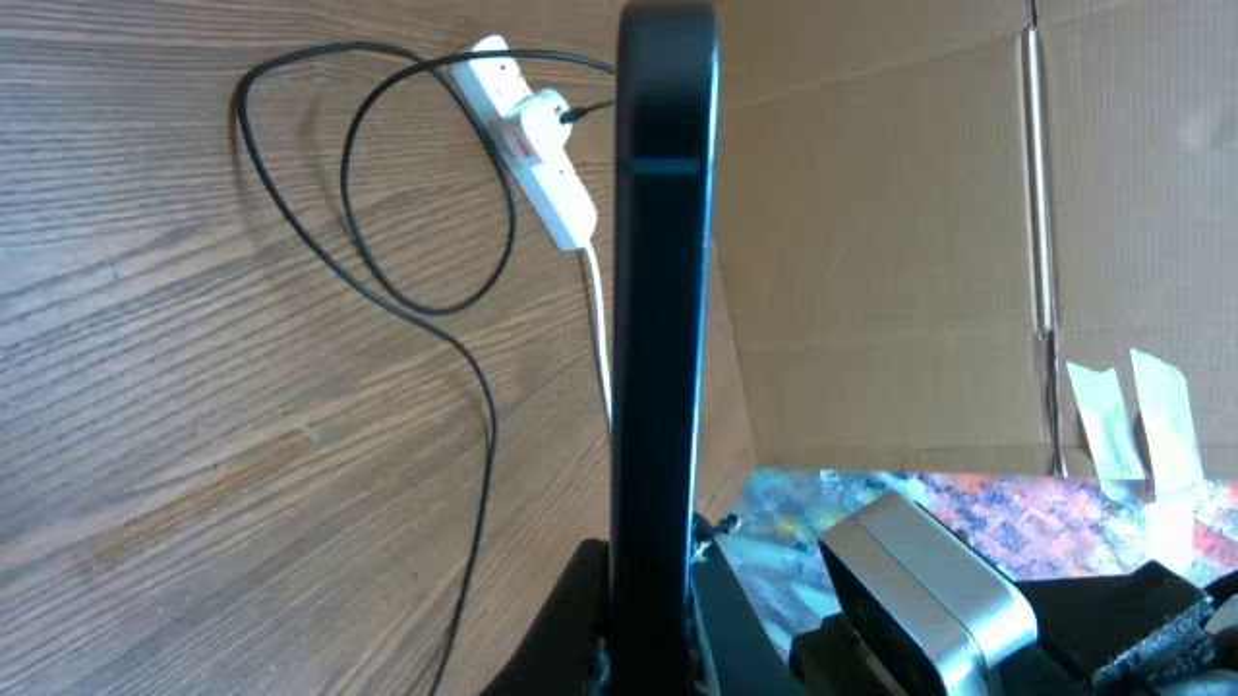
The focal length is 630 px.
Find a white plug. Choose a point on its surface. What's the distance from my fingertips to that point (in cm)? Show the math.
Where the fingertips would meet: at (614, 571), depth ~ 9.5 cm
White plug: at (517, 113), depth ~ 52.5 cm
Forward = object depth - fingertip depth = 52.5 - 9.5 = 43.0 cm
Right of the fingertips ~ -8.5 cm
Down from the fingertips ~ -23.1 cm
Straight-line distance = sqrt(forward**2 + right**2 + down**2) = sqrt(43.0**2 + (-8.5)**2 + (-23.1)**2) = 49.5 cm
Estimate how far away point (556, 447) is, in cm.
61.0
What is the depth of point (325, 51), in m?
0.42
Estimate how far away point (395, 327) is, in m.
0.46
